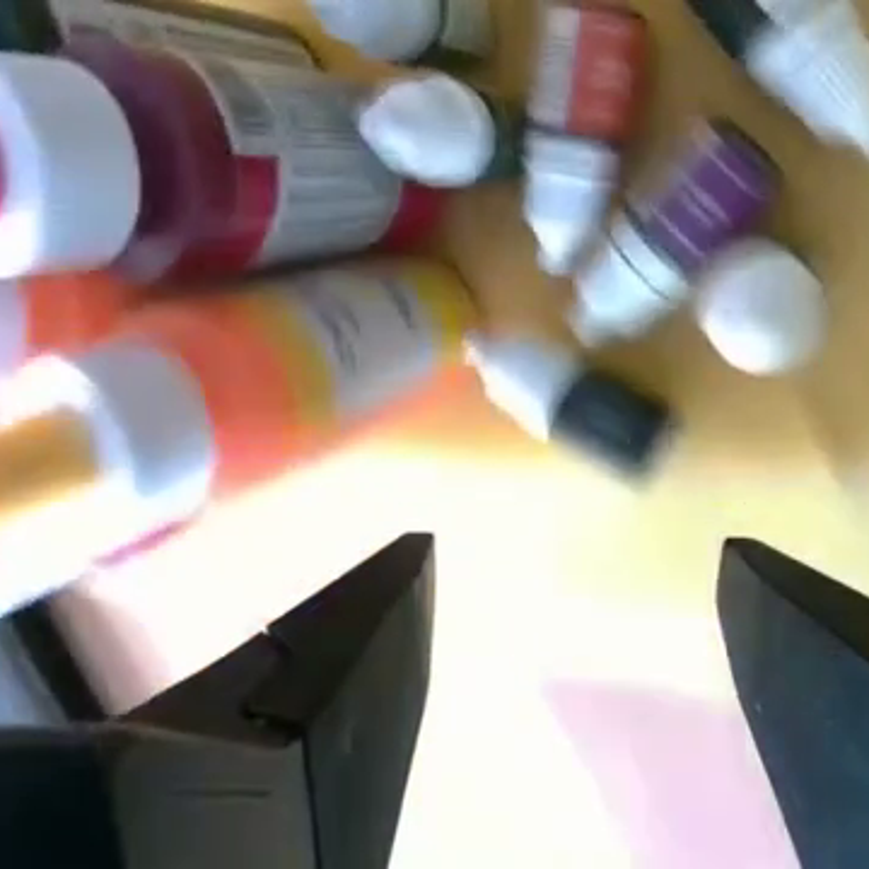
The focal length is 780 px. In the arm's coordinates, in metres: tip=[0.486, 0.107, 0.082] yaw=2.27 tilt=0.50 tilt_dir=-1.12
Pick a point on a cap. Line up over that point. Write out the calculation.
Cap: at (763, 315)
Spot straight below the gripper: (714, 470)
Gap right in the picture: about 0.011 m
Gap up in the picture: about 0.033 m
Picture right, in the arm's axes = (cos(yaw), sin(yaw)) = (cos(2.27), sin(2.27)) = (-0.644, 0.765)
Picture up, in the arm's axes = (-sin(yaw), cos(yaw)) = (-0.765, -0.644)
Move = gap right * picture right + gap up * picture up = 0.011 * (-0.644, 0.765) + 0.033 * (-0.765, -0.644) = (-0.032, -0.013) m
New position = tip + move = (0.486, 0.107) + (-0.032, -0.013) = (0.454, 0.094) m
Length of the move = sqrt((-0.032)^2 + (-0.013)^2) = 0.035 m
Already lined up (within 0.02 m)? 0.035 >= 0.02, so no
